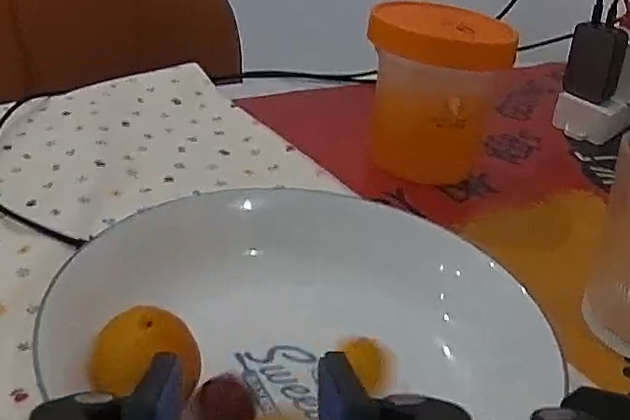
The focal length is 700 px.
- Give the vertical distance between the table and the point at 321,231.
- About 2.9 centimetres
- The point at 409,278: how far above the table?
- About 2.2 centimetres
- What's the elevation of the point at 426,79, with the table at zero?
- About 7.0 centimetres
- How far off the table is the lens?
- About 20.6 centimetres
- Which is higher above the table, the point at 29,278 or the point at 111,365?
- The point at 111,365
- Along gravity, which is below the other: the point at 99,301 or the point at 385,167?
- The point at 385,167
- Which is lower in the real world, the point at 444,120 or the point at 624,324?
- The point at 624,324
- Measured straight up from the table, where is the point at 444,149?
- About 2.4 centimetres
